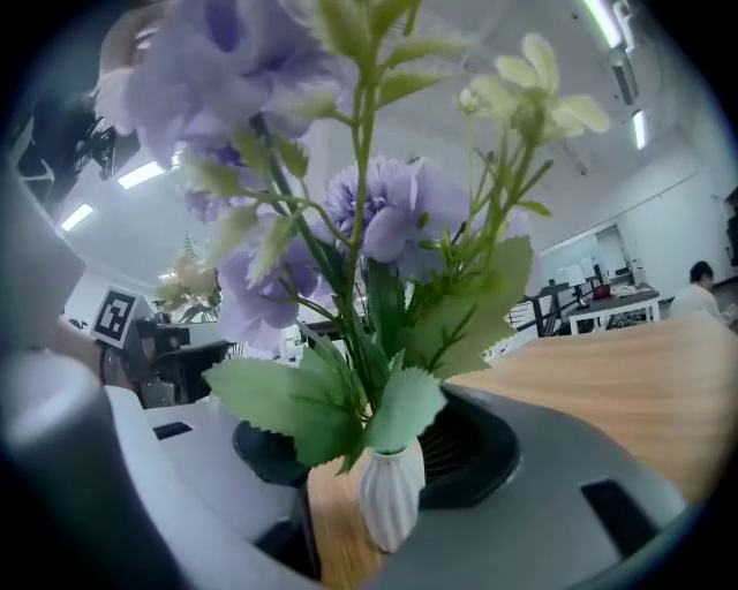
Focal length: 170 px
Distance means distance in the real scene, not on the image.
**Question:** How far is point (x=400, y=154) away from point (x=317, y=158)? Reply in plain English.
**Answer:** Point (x=400, y=154) and point (x=317, y=158) are 1.761m apart.

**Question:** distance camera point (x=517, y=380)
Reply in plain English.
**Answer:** Relative to the camera, point (x=517, y=380) sits at a depth of 0.368m.

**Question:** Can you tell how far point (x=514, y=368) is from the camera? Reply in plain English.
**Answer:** The camera is separated from point (x=514, y=368) by 0.456m.

